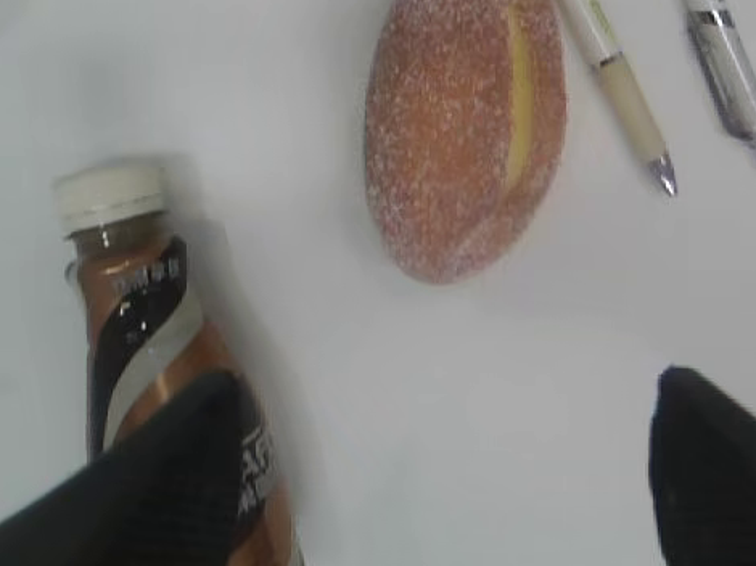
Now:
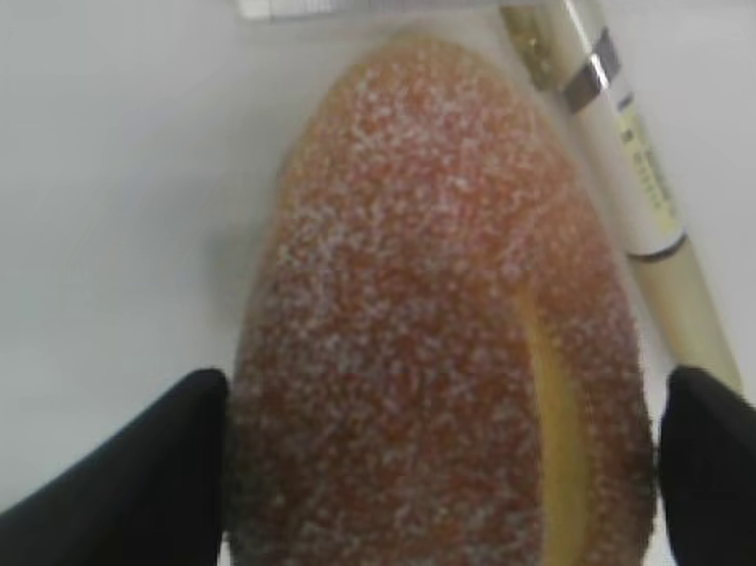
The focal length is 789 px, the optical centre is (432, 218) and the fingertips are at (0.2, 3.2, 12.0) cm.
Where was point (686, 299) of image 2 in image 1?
[624, 88]
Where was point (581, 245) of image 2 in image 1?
out of view
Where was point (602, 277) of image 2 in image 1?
[545, 7]
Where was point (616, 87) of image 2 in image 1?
out of view
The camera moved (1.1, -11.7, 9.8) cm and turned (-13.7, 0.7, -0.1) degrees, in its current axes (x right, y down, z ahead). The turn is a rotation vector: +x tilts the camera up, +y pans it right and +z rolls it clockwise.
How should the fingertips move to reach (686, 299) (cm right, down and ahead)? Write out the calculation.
Match in image 1: (624, 88)
Lens distortion: small
With the camera's turn undone = (624, 88) rotated by (13.7, -0.7, 0.1) degrees = (628, -117)
Parallax in y = -117 - 299 = -416 px
Pixels from centre = -117 - 218 = -335 px
Depth = (focal length · move down - pixels from centre · move ahead) / parallax = (789 · (-11.7) - (-335) · 9.8) / (-416) = (-9231.3 - (-3283)) / (-416) = -5948.3 / (-416) = 14.3 cm
Right of the camera = (x - centre x) · depth / focal length = (686 - 432) · 14.3 / 789 = 4.6 cm
Down from the camera = (y - centre y) · depth / focal length = (299 - 218) · 14.3 / 789 = 1.5 cm
From the fingertips = (right, down, depth) - fingertips = (4.6, 1.5, 14.3) - (0.2, 3.2, 12.0) = (4.4, -1.7, 2.3) cm
If I closed now, would that point be between the fingertips? no
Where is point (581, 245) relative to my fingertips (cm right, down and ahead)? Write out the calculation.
Match in image 1: out of view, so can't triangulate
Estimated depth ≈ 10.1 cm
Right of the camera = (x - centre x) · depth / focal length = (581 - 432) · 10.1 / 789 = 1.9 cm
Down from the camera = (y - centre y) · depth / focal length = (245 - 218) · 10.1 / 789 = 0.3 cm
From the fingertips = (right, down, depth) - fingertips = (1.9, 0.3, 10.1) - (0.2, 3.2, 12.0) = (1.7, -2.9, -1.9) cm
If I closed now, would that point be between the fingertips? no
